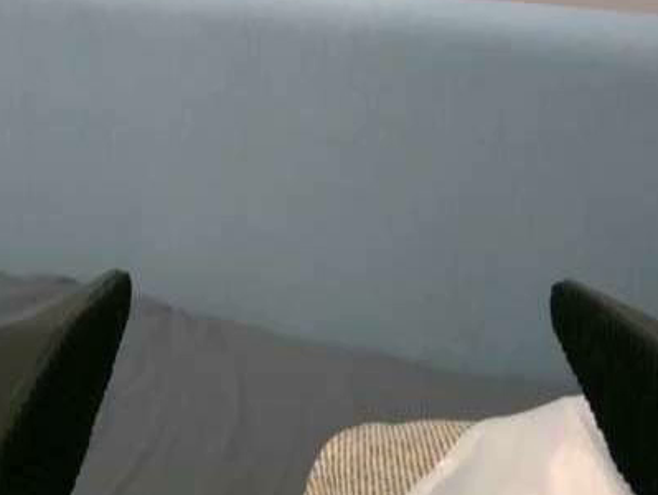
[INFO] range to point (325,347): 70.7 centimetres.
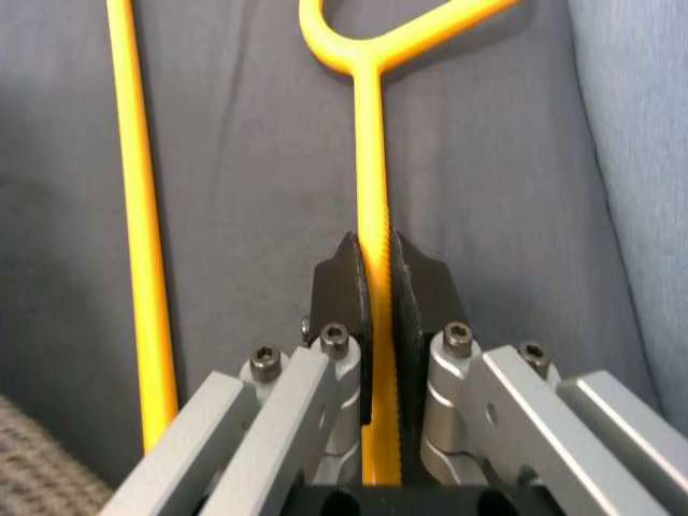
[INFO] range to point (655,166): 12.2 centimetres.
